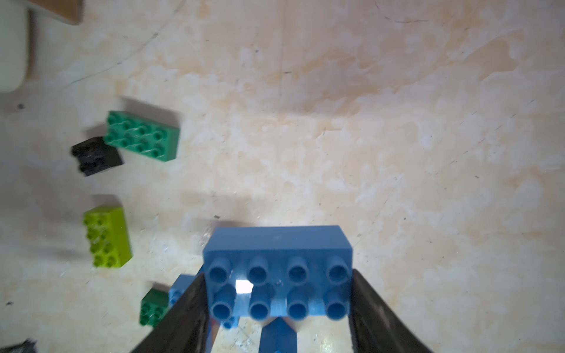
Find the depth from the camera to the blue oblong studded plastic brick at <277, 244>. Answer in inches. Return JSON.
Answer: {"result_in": 3.4}
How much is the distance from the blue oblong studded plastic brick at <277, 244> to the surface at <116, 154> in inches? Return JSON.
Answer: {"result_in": 8.7}
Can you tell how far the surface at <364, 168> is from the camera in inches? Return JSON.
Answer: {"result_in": 7.9}
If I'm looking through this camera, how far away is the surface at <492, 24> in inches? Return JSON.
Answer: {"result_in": 6.6}
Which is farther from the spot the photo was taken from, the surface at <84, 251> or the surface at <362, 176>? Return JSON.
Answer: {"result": "surface at <84, 251>"}
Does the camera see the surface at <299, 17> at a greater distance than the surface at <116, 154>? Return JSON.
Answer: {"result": false}
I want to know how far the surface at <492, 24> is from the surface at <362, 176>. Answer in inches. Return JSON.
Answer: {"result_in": 6.2}
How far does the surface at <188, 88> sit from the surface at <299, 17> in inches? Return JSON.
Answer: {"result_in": 4.8}
